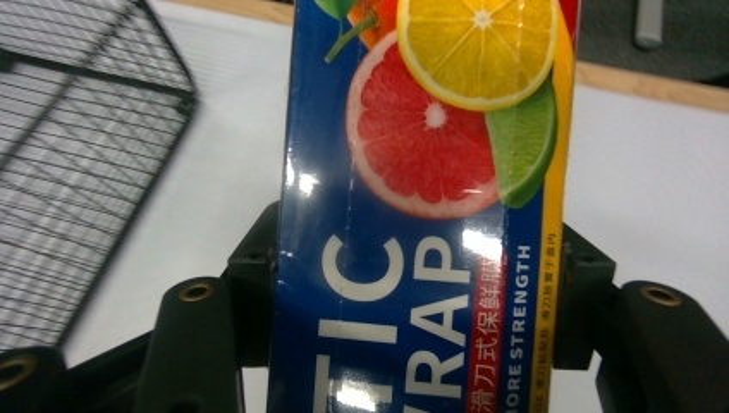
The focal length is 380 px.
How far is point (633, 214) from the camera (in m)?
0.27
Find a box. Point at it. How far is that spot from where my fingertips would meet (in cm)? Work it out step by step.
Where the fingertips would meet: pixel (393, 228), depth ~ 11.2 cm
Box: pixel (432, 92), depth ~ 6.0 cm
Forward = object depth - fingertip depth = 6.0 - 11.2 = -5.2 cm
Right of the fingertips ~ 0.2 cm
Down from the fingertips ~ -2.5 cm
Total distance = sqrt(forward**2 + right**2 + down**2) = sqrt((-5.2)**2 + 0.2**2 + (-2.5)**2) = 5.8 cm
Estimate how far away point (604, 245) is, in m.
0.26
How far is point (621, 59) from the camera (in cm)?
114.5
